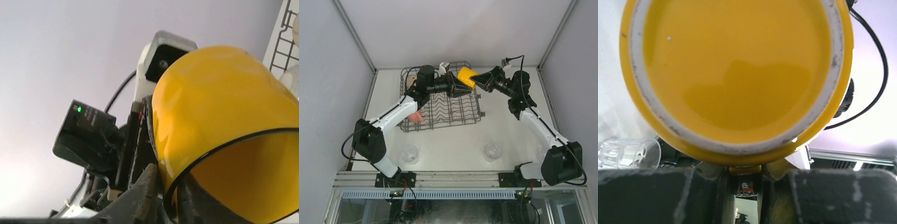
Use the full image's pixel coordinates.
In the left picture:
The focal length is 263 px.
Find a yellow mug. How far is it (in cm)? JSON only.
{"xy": [236, 129], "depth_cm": 11.0}
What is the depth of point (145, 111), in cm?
22.4
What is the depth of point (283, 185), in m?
0.157
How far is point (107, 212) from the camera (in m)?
0.083
